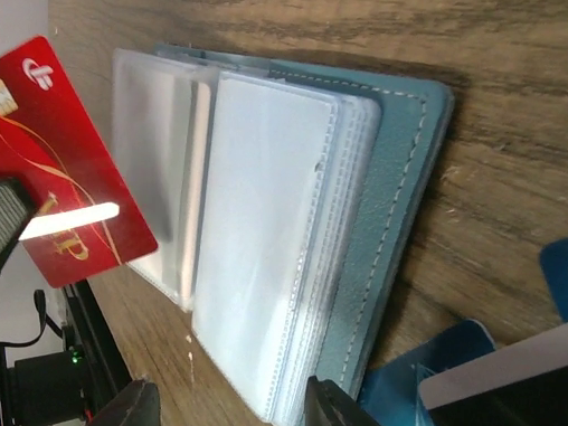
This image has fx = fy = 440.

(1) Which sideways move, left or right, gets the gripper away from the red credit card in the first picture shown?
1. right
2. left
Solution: 1. right
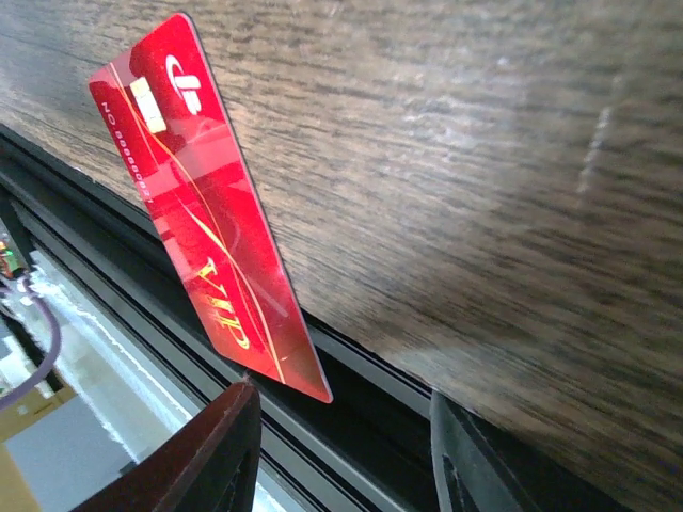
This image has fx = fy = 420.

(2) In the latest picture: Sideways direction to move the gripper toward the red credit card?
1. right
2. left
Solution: 2. left
